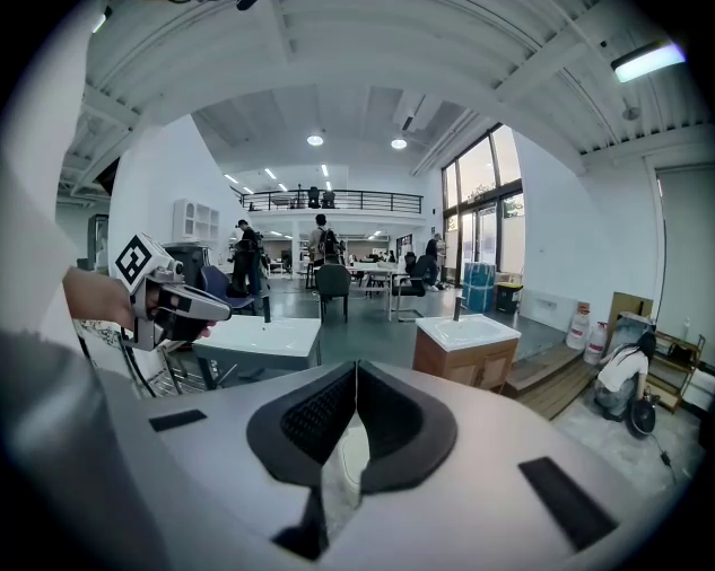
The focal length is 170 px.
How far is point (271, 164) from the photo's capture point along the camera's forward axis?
5.310 metres

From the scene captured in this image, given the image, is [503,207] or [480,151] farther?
[480,151]

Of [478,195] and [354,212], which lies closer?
[478,195]

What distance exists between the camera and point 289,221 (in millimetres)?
6076

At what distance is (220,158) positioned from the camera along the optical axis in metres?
4.403

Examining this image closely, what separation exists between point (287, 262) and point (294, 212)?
1.906m

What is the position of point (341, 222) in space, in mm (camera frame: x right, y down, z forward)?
(-615, -2431, 6397)

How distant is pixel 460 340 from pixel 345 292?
146.1cm

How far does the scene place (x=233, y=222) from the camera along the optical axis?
11.350ft

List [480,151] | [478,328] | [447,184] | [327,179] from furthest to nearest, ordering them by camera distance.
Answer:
[327,179] → [447,184] → [480,151] → [478,328]

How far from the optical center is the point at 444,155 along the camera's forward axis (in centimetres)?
445.3

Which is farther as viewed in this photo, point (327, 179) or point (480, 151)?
point (327, 179)

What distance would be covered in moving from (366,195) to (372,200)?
10.99 inches

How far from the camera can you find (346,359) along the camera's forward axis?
1.455 metres

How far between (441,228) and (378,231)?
2.418m

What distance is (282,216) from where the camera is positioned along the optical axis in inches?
232.11

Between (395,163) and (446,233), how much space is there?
134.50 inches

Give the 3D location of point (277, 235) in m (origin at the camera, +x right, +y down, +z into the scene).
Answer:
(-3.134, -1.956, 6.205)

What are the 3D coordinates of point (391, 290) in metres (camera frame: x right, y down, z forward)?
(0.464, 0.070, 2.318)

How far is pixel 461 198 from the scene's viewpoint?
4.478m

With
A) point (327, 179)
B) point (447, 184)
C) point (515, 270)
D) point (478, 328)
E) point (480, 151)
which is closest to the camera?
point (478, 328)

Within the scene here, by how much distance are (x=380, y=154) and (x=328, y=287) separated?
6147 mm

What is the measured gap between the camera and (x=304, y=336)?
0.876 metres
